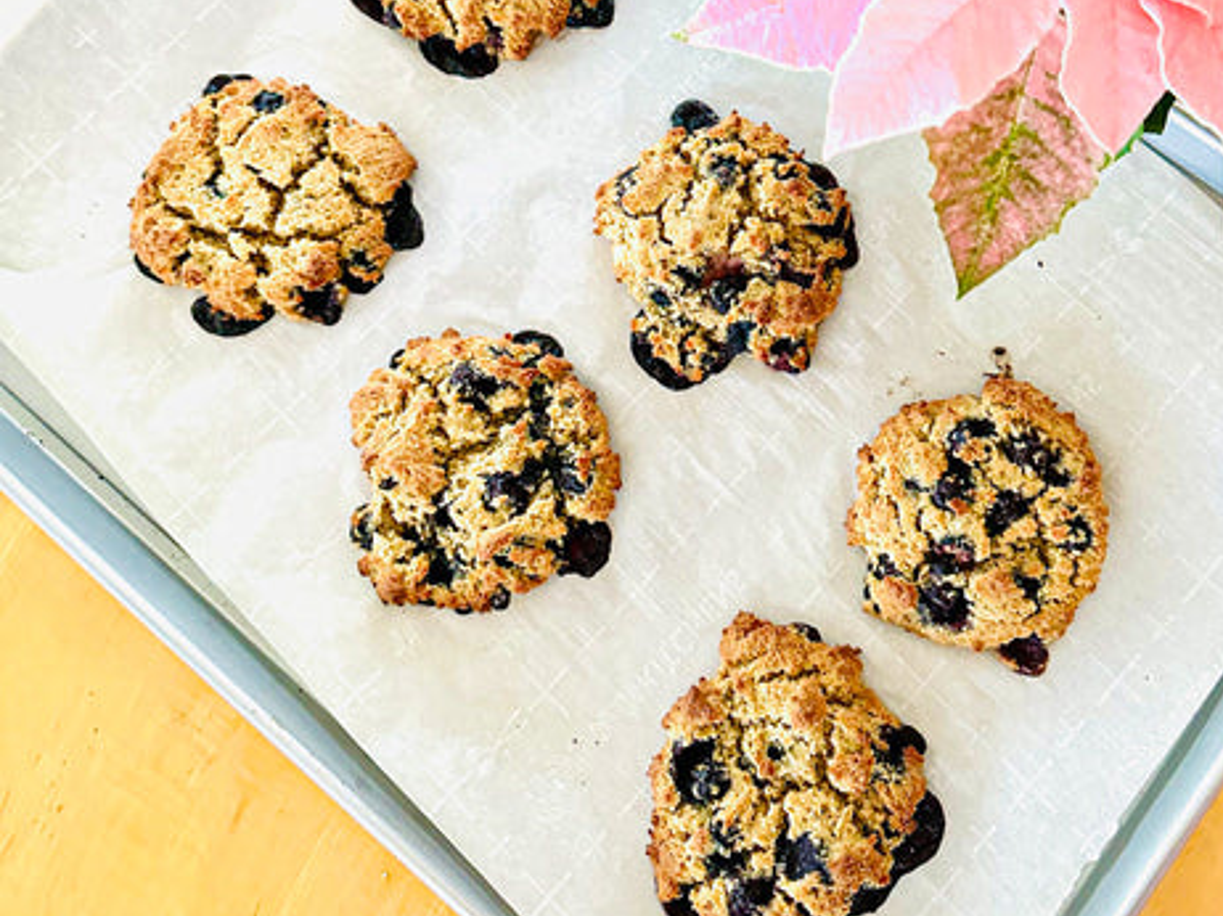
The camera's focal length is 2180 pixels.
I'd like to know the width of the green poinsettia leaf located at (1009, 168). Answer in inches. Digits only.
2
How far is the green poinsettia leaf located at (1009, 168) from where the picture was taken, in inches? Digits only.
23
